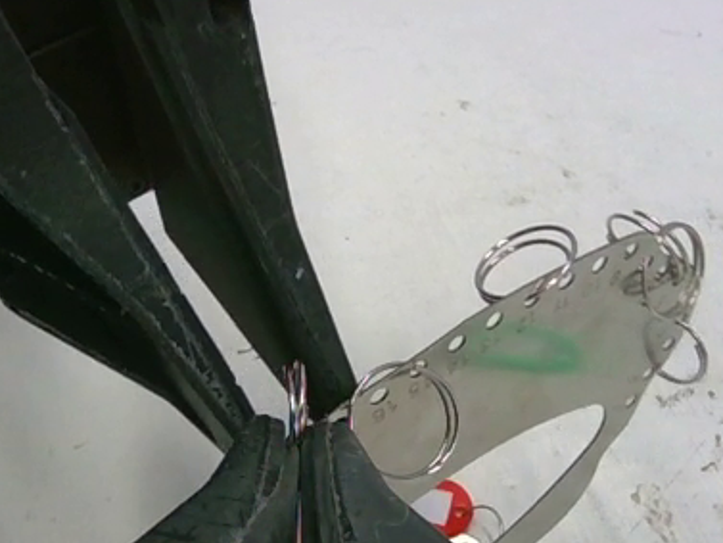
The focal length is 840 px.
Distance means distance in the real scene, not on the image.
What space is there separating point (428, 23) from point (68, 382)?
0.307 m

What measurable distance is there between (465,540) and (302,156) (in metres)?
0.213

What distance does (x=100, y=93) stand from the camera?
0.158 metres

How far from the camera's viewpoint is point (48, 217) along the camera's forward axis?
0.132 m

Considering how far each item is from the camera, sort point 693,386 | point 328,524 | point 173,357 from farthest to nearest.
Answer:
point 693,386
point 173,357
point 328,524

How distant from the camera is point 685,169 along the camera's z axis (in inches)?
15.82

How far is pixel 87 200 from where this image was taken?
136 mm

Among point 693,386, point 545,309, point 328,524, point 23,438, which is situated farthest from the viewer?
point 693,386

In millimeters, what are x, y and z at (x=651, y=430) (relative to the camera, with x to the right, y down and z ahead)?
(101, 56, 293)

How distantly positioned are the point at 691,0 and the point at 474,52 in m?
0.146

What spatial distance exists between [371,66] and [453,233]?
0.461ft

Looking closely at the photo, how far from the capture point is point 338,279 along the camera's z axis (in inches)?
13.63

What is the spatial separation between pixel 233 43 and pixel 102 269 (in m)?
0.044

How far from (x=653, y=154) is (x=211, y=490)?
1.163 feet

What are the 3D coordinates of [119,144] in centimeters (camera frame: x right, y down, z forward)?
(-4.8, -2.5, 16.6)

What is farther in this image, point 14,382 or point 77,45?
point 14,382

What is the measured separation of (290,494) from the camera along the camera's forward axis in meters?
0.113

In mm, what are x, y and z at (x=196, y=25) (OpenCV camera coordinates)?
(-27, -40, 140)

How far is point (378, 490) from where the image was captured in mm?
105

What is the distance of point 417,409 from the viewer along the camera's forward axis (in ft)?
0.547

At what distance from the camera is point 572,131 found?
1.385 ft

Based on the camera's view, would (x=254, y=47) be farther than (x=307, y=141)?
No

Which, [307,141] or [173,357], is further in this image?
[307,141]
